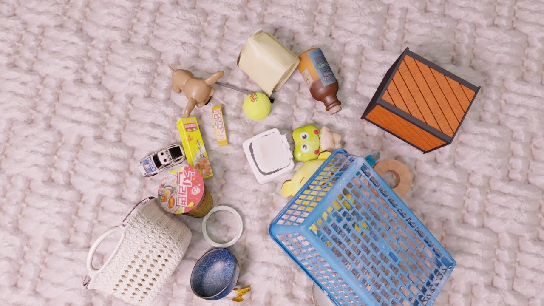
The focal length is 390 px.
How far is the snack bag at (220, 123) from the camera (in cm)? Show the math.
Edges: (215, 106), (223, 145)
Actual size ~ 9.6 cm
Apparent size = sqrt((223 - 215)**2 + (145 - 106)**2) = 40 px
Distance from the camera = focal length * actual size / apparent size = 390 * 9.6 / 40 = 93.6 cm
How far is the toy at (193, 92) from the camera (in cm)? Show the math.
Edges: (172, 74), (224, 74)
Actual size ~ 12.1 cm
Apparent size = 224 - 172 = 52 px
Distance from the camera = focal length * actual size / apparent size = 390 * 12.1 / 52 = 90.8 cm
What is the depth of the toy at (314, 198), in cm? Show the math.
Edges: (345, 152), (283, 225)
Actual size ~ 21.3 cm
Apparent size = sqrt((345 - 283)**2 + (225 - 152)**2) = 96 px
Distance from the camera = focal length * actual size / apparent size = 390 * 21.3 / 96 = 86.5 cm
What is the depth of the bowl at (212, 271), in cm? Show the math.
Edges: (215, 247), (215, 300)
Actual size ~ 11.3 cm
Apparent size = 300 - 247 = 53 px
Distance from the camera = focal length * actual size / apparent size = 390 * 11.3 / 53 = 83.2 cm
